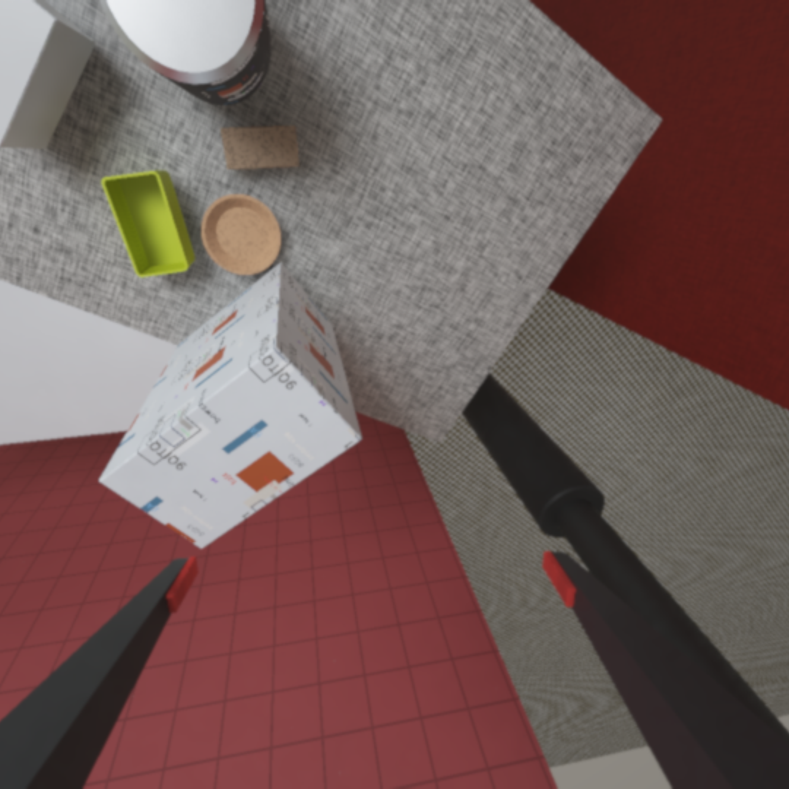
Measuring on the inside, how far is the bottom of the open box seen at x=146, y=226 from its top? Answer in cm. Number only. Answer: 3
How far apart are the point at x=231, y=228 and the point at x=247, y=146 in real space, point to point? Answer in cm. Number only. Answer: 6
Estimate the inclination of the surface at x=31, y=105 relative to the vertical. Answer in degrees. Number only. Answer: 0
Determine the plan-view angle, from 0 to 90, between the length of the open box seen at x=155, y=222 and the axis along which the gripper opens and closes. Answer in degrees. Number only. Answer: 84
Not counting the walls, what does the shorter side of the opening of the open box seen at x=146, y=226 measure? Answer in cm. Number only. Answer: 3
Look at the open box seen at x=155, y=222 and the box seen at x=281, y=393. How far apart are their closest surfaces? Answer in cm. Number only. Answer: 4
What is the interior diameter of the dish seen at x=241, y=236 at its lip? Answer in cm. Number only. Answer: 6
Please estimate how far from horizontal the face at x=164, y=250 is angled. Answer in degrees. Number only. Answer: 0
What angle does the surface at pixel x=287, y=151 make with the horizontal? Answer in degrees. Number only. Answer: 0
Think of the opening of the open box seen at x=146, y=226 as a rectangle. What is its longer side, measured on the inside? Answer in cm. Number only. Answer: 6
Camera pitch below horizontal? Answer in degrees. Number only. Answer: 58
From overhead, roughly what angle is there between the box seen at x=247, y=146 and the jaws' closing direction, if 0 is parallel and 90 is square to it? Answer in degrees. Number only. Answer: 1
